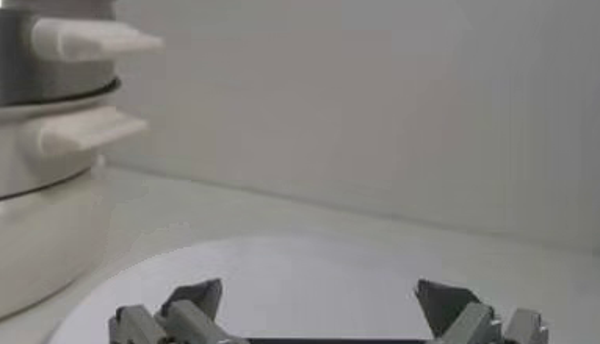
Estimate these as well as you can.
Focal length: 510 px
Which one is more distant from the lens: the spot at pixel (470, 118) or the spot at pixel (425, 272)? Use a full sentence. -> Comparing how far the spot at pixel (470, 118) and the spot at pixel (425, 272) are from the camera, the farther is the spot at pixel (470, 118).
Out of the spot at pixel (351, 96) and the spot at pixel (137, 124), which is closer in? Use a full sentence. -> Between the spot at pixel (137, 124) and the spot at pixel (351, 96), the nearer to the camera turns out to be the spot at pixel (137, 124).
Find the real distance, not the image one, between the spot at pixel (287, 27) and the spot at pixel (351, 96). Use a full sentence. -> The spot at pixel (287, 27) and the spot at pixel (351, 96) are 11 centimetres apart.
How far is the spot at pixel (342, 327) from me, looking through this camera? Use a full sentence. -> The spot at pixel (342, 327) is at a depth of 38 centimetres.
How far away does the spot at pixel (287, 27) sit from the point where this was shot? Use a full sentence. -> The distance from the camera to the spot at pixel (287, 27) comes out to 58 centimetres.
